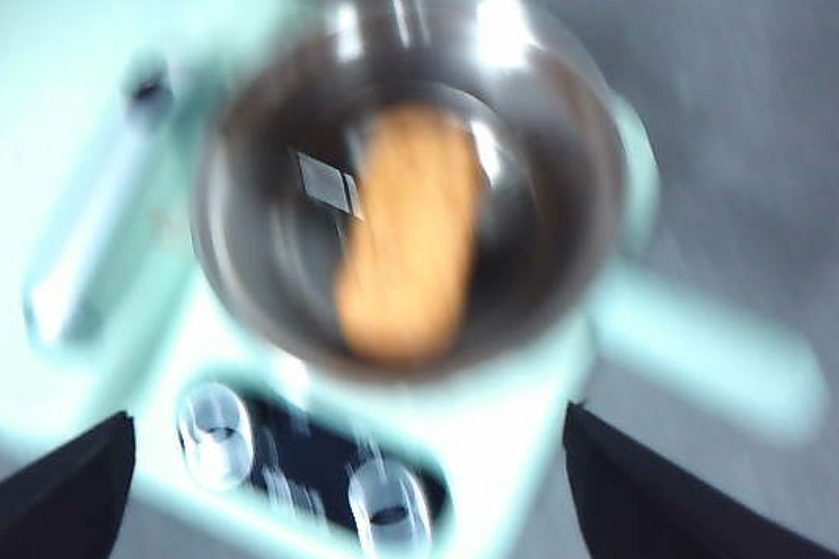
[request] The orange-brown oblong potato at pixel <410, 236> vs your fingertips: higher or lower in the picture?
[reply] Higher
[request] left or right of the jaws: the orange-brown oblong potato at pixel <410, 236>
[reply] Right
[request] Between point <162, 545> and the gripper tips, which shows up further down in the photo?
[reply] Point <162, 545>
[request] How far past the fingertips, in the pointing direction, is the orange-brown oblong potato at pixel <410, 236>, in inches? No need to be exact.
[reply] 5 in
